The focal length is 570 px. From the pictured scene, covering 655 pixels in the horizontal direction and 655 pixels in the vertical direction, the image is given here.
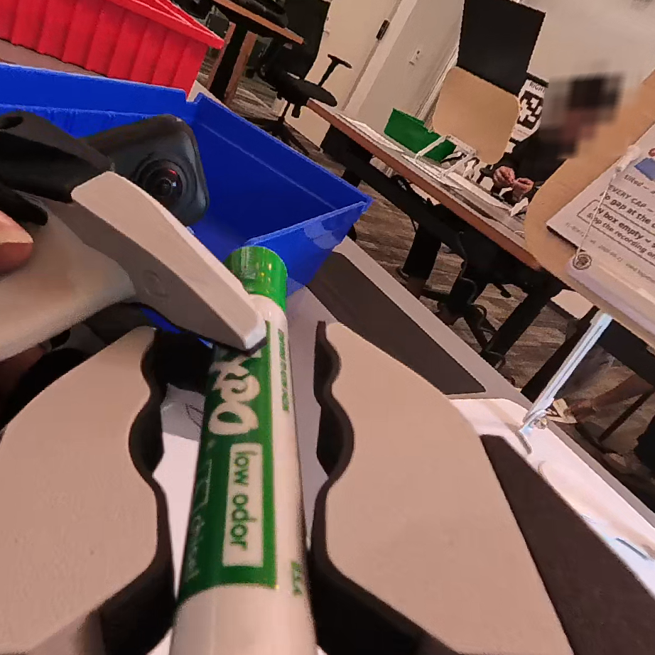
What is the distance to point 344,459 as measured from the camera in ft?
0.295

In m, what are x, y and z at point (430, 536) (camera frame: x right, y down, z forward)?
(0.013, 0.028, 0.077)

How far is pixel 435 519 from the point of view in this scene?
8.0 cm

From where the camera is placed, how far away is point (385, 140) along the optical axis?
2369mm

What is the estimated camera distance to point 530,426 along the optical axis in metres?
0.538

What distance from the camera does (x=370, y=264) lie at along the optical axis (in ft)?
2.498

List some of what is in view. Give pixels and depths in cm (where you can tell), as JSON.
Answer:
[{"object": "blue bin", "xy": [261, 189], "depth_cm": 59.0}, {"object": "green cap", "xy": [258, 277]}, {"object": "green-capped white marker", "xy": [239, 536], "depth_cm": 7.4}]

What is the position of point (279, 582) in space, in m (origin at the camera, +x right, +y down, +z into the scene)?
(-0.006, 0.032, 0.069)

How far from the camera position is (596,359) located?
243.0 centimetres

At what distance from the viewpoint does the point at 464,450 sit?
94 mm

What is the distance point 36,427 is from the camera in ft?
0.287
